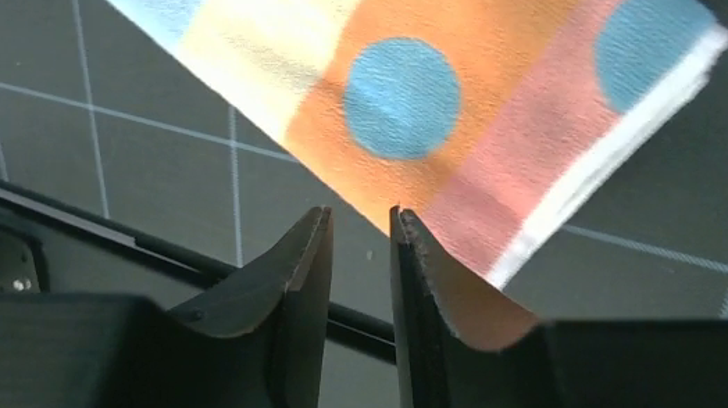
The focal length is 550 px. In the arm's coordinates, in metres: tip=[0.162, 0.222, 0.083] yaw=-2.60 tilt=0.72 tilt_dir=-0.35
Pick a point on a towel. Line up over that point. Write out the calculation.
Towel: pixel (452, 47)
Spot straight below the gripper: (434, 166)
Offset right in the image ≈ 0.003 m
Offset up in the image ≈ 0.042 m
Image right, in the arm's axes = (cos(yaw), sin(yaw)) = (cos(-2.60), sin(-2.60)) = (-0.857, -0.516)
Image up, in the arm's axes = (-sin(yaw), cos(yaw)) = (0.516, -0.857)
Move = offset right × image right + offset up × image up = 0.003 × (-0.857, -0.516) + 0.042 × (0.516, -0.857) = (0.019, -0.038) m
Target = tip + move = (0.162, 0.222) + (0.019, -0.038) = (0.181, 0.184) m
Distance to move = √(0.019² + (-0.038)²) = 0.042 m
Lined up before the move (within 0.02 m)? 0.042 ≥ 0.02, so no
